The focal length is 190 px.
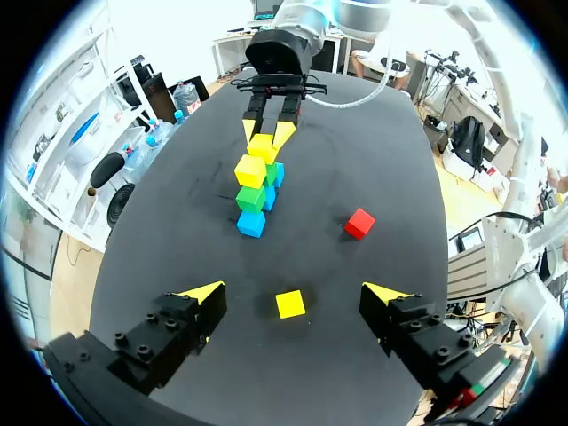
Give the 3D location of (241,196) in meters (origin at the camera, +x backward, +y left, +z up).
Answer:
(-0.237, 0.066, 0.027)

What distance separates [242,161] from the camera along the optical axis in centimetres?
22.9

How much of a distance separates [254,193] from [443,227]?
13.79 inches

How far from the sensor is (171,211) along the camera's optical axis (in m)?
0.299

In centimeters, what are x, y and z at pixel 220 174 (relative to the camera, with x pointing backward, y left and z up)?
(-33.3, 13.8, 8.2)

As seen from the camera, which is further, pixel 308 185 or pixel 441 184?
pixel 441 184

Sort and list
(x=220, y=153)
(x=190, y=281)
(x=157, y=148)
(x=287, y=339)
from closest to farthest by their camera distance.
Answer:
1. (x=287, y=339)
2. (x=190, y=281)
3. (x=220, y=153)
4. (x=157, y=148)

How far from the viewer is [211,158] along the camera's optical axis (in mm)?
353

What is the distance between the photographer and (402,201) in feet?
0.992

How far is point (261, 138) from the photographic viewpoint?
0.233 m

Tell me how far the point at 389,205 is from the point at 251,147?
24.5cm

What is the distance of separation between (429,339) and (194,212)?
1.123ft

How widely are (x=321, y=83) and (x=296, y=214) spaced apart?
1.663ft

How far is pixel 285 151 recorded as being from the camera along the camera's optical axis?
355 millimetres

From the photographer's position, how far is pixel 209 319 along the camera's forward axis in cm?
7.9

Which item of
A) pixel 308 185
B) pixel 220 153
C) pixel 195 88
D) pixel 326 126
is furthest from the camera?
pixel 195 88

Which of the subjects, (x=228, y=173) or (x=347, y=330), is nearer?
(x=347, y=330)

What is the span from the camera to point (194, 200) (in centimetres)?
30.9

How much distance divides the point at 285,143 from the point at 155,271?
0.350m

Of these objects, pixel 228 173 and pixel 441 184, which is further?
pixel 441 184

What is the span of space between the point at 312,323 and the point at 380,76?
246.8 cm

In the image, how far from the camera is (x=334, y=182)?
320 mm

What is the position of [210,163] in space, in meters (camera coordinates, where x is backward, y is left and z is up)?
(-0.346, 0.168, 0.109)
